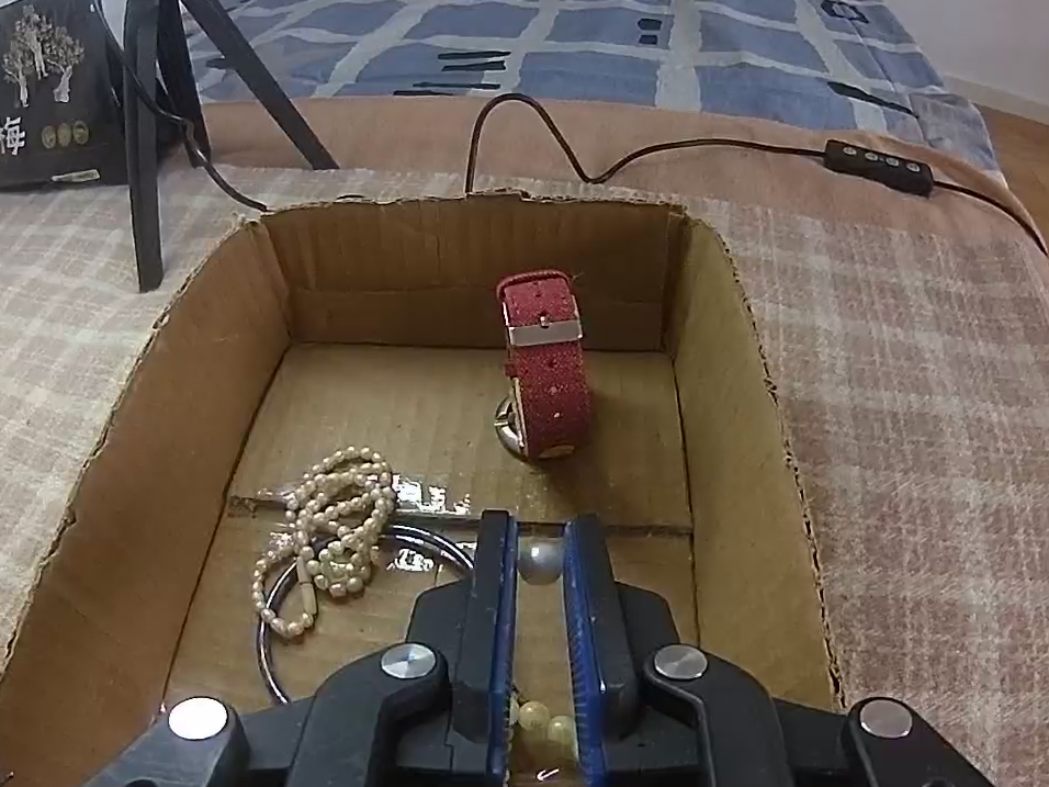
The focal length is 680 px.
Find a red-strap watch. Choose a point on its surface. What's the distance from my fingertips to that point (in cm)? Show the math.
Where the fingertips would meet: pixel (532, 538), depth ≈ 12.9 cm
Red-strap watch: pixel (549, 409), depth ≈ 18.0 cm
Ahead = object depth - fingertip depth = 18.0 - 12.9 = 5.1 cm
Right of the fingertips ≈ 0.5 cm
Down from the fingertips ≈ -2.1 cm
Straight-line distance = √(ahead² + right² + down²) = √(5.1² + 0.5² + (-2.1)²) = 5.5 cm
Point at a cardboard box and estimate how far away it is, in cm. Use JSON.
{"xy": [335, 325], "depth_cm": 25.7}
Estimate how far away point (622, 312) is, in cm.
24.4
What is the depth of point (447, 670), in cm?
7.9
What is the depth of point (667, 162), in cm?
36.1
